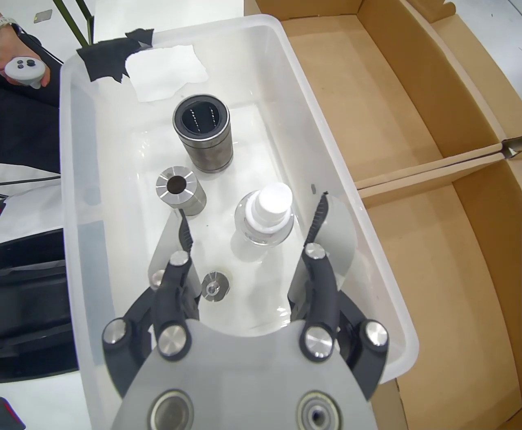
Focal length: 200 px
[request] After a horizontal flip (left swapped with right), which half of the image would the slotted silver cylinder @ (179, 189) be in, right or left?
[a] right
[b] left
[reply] a
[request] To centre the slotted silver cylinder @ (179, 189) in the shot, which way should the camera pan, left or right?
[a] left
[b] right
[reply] a
